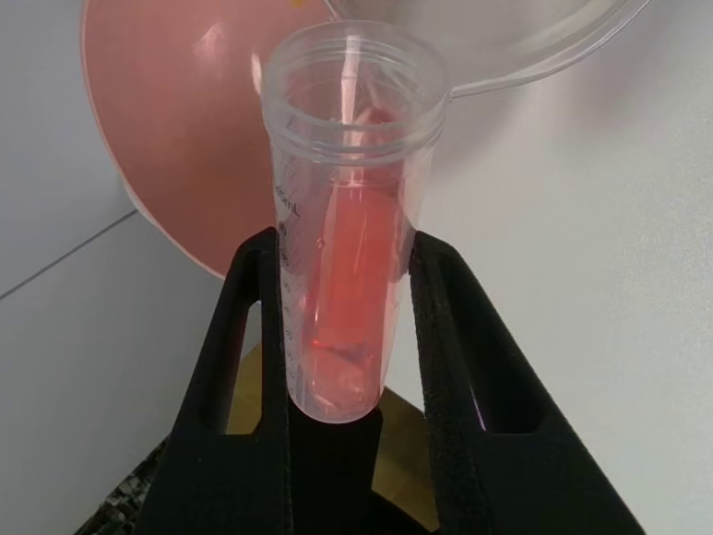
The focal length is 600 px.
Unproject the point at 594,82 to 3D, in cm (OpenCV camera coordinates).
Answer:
(8.4, -6.6, 22.1)

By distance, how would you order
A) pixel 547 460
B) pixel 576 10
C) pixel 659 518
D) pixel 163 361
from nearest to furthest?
pixel 547 460
pixel 576 10
pixel 659 518
pixel 163 361

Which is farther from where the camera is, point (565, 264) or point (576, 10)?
point (565, 264)

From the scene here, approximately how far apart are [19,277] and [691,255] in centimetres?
36.8

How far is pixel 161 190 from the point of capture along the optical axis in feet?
0.912

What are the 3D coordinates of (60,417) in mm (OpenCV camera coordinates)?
(-257, 130, 490)

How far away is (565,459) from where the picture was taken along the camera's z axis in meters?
0.076

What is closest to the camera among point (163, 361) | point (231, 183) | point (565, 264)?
point (565, 264)

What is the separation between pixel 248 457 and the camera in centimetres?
7.6

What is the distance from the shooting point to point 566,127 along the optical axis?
23.5 cm

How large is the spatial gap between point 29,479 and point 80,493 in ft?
0.383

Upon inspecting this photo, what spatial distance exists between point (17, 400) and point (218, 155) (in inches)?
11.02

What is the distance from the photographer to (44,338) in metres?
0.420

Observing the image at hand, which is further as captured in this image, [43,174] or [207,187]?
[43,174]

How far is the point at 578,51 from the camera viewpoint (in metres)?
0.117

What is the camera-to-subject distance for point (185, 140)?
0.283 m

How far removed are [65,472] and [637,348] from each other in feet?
1.693

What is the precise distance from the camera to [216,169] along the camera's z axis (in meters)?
0.291

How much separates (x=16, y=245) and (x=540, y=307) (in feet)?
0.996

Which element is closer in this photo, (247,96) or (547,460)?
(547,460)

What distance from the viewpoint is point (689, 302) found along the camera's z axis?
0.248 metres

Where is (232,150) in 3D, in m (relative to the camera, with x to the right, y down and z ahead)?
(-0.062, -0.058, 0.294)

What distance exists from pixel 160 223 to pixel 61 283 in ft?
0.591
